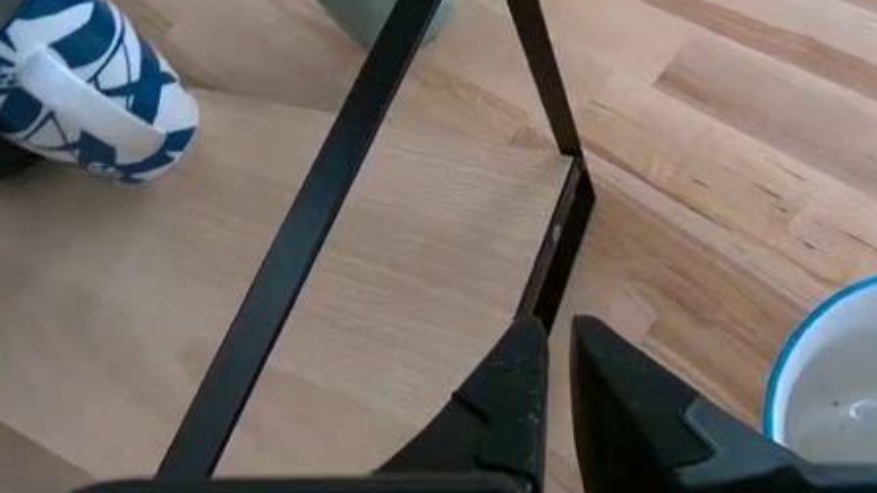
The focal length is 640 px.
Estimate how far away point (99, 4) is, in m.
0.290
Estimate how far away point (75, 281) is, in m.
0.330
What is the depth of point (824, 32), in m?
0.313
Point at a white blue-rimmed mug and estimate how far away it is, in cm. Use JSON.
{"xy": [67, 81], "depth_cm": 27.7}
